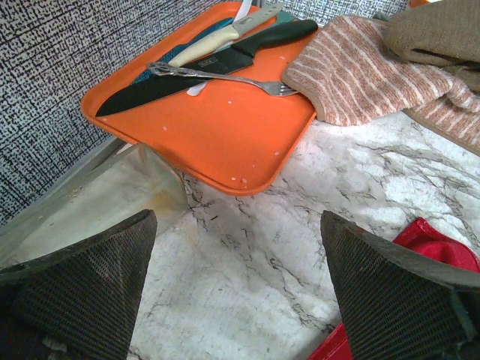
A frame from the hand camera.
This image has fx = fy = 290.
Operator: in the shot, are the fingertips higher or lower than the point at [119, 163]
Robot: The fingertips are lower in the shot.
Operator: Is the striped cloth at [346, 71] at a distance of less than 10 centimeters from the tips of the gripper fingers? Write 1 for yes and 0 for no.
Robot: 0
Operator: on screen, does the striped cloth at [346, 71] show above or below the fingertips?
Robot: The striped cloth at [346, 71] appears above the fingertips in the shot.
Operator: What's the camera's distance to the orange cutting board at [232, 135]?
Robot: Roughly 29.5 centimeters from the viewpoint.
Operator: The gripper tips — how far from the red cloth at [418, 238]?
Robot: It's 17.5 centimeters.
